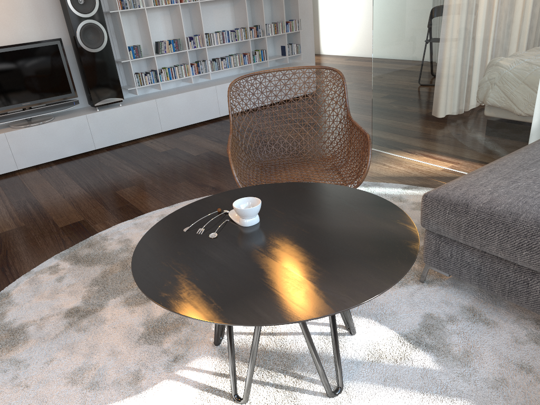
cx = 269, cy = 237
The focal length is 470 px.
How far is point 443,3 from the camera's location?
2.62 metres

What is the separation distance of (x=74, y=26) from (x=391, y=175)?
276 centimetres

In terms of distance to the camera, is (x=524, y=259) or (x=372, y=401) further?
(x=524, y=259)

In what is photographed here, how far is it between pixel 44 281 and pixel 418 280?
1711 mm

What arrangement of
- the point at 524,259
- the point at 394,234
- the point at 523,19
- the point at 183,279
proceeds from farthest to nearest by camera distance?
the point at 523,19 > the point at 524,259 > the point at 394,234 > the point at 183,279

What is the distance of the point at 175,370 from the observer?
1.59 metres

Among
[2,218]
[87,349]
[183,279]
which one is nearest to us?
[183,279]

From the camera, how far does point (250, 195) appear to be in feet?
5.58

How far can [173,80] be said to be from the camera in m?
4.67

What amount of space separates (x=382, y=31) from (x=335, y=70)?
0.66 meters

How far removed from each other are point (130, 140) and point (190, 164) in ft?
3.36

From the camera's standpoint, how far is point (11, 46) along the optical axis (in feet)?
11.9

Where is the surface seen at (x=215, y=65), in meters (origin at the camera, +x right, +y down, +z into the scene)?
(-0.54, -1.72, 4.66)

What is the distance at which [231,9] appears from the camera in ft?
15.7

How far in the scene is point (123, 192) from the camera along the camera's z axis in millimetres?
3178

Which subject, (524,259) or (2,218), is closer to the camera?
(524,259)

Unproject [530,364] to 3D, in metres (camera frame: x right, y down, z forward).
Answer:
(0.82, 0.40, 1.47)

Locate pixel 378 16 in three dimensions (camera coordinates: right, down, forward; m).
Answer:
(0.70, -1.42, 3.00)

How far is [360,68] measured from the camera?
21.5ft

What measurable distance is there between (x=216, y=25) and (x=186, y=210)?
375 cm

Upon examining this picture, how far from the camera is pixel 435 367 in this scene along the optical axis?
4.91 feet

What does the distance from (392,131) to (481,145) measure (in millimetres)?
665

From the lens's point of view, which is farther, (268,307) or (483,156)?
(483,156)
